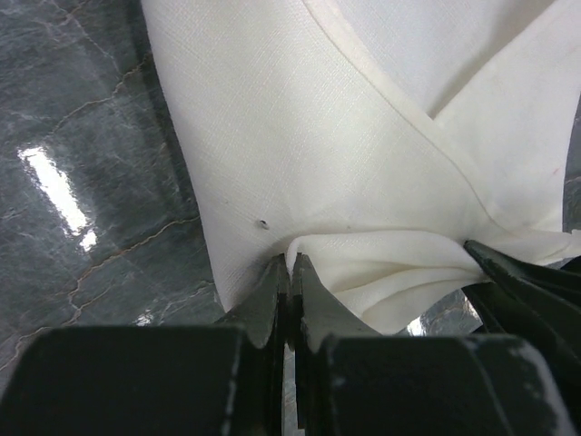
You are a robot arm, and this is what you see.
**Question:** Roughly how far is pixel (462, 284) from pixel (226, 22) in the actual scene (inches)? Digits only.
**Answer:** 7

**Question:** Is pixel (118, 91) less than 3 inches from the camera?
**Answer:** No

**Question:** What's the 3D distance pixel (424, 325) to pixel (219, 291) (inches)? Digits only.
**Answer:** 5

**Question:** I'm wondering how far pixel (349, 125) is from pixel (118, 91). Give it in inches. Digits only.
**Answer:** 4

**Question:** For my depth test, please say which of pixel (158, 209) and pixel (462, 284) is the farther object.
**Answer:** pixel (462, 284)

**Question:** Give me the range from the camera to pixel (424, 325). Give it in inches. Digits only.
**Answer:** 9

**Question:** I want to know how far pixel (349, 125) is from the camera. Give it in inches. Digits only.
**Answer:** 6

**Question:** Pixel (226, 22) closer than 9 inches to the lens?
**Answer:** Yes

